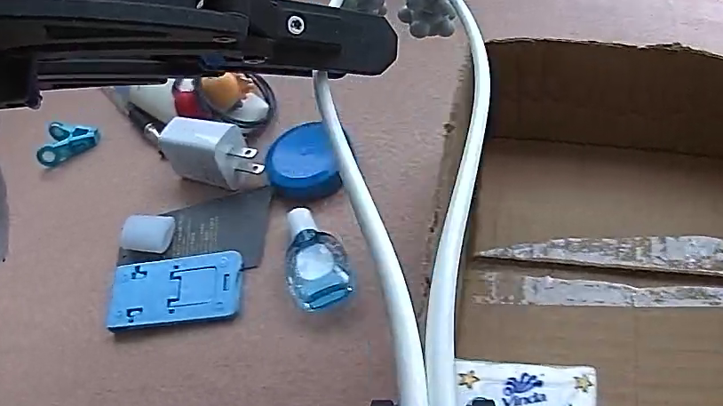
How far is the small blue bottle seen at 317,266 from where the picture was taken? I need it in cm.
I'd estimate 24 cm.
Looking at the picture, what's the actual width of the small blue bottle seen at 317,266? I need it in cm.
Maybe 3 cm.
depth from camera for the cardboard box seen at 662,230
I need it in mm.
Maybe 238 mm.
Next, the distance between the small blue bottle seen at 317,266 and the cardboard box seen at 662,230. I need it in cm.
It comes to 16 cm.
